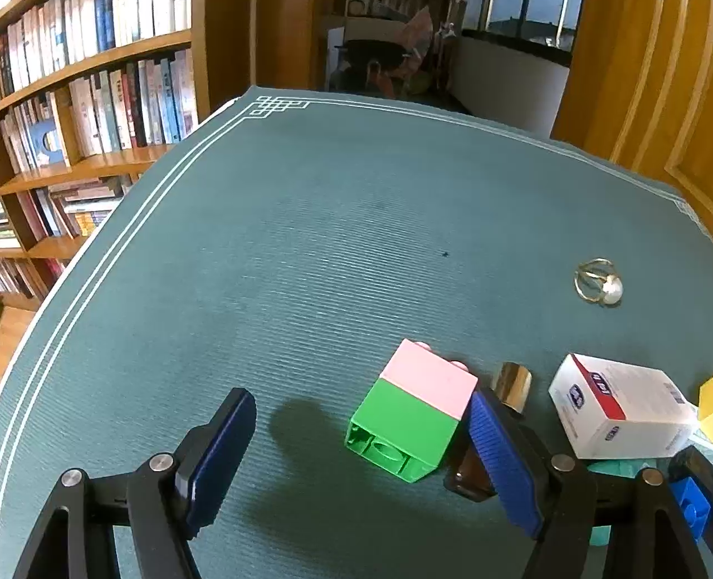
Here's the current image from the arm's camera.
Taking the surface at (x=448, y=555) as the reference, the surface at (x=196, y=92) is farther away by 38 cm.
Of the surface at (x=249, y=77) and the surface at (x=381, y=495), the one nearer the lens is the surface at (x=381, y=495).
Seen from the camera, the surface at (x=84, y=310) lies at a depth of 16 cm.
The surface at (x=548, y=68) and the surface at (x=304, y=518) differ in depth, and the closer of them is the surface at (x=304, y=518).
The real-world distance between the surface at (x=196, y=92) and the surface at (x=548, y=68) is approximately 221 cm.
